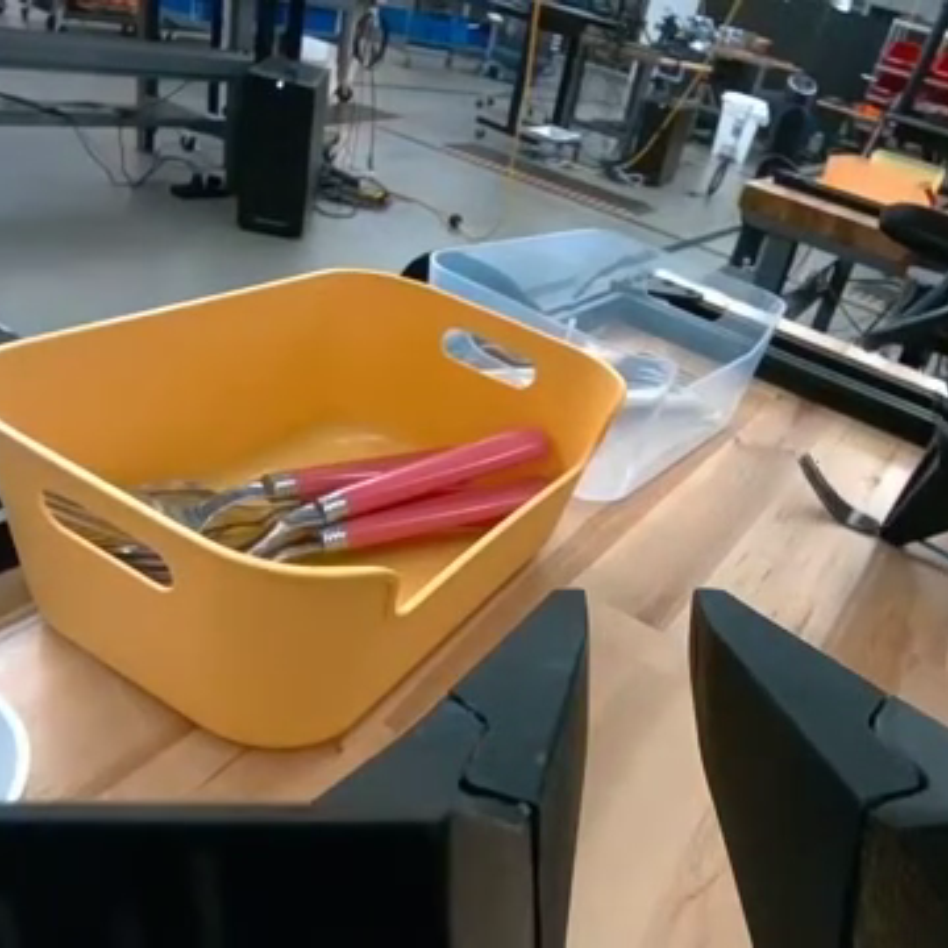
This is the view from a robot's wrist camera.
the orange bin depth (from camera):
13.1 in
object width the orange bin:
8.1 in
